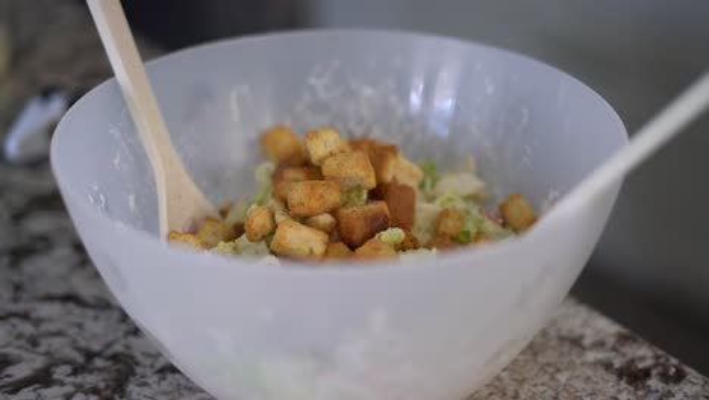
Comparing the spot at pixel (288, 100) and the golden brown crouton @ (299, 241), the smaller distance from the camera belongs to the golden brown crouton @ (299, 241).
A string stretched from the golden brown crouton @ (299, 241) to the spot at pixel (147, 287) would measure 8.5 cm.
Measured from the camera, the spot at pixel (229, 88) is 68.5 cm away.
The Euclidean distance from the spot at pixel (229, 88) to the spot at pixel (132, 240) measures 19.9 cm.
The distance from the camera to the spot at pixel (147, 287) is 51.2 cm.
